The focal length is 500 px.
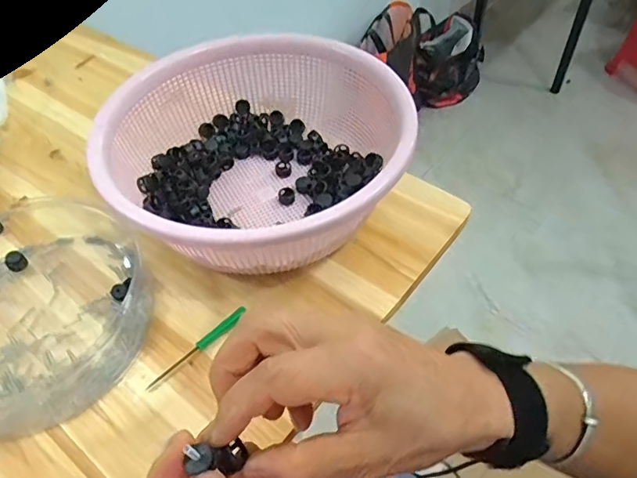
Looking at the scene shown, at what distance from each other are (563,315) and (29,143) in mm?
1260

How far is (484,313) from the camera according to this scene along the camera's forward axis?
1.347 m

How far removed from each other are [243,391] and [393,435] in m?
0.068

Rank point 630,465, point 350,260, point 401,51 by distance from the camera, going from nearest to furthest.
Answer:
point 630,465 < point 350,260 < point 401,51

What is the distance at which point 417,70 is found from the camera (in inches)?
69.46

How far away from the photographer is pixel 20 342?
1.376ft

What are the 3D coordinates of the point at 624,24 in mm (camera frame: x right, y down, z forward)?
(1218, -853, 1985)

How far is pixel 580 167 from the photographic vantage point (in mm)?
1558

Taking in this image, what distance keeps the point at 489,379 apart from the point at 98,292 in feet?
1.148

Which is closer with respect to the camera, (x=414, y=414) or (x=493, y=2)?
(x=414, y=414)

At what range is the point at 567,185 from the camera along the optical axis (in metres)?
1.602

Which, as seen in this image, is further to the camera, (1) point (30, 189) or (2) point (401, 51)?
(2) point (401, 51)

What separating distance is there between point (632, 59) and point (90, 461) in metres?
2.403

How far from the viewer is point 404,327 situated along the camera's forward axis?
1.344 metres

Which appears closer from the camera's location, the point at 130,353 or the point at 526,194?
the point at 130,353

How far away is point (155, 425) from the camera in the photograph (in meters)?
0.371

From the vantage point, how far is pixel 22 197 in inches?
21.12

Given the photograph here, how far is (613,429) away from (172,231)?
30.9cm

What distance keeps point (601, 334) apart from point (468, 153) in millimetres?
695

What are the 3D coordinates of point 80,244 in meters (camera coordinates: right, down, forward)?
(-0.232, 0.005, 0.487)

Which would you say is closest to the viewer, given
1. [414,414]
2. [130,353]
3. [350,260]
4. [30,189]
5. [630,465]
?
[414,414]

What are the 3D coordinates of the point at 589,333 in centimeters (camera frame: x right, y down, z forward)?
(71.0, 24.7, 130.3)

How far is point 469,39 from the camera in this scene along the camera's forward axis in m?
1.761
